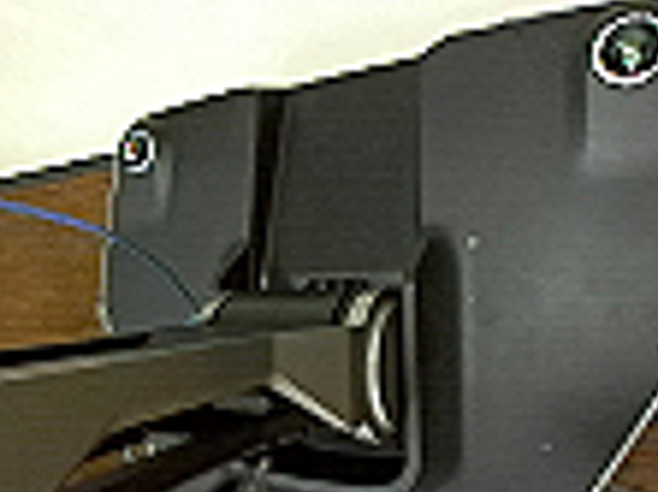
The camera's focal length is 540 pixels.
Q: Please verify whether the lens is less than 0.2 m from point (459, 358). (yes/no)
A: No
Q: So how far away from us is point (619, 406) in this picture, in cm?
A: I'd estimate 38 cm.
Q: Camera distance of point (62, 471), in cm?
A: It's about 22 cm away.
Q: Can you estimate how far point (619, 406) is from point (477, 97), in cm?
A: Straight line: 27 cm.
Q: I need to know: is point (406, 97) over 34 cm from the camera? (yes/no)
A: Yes
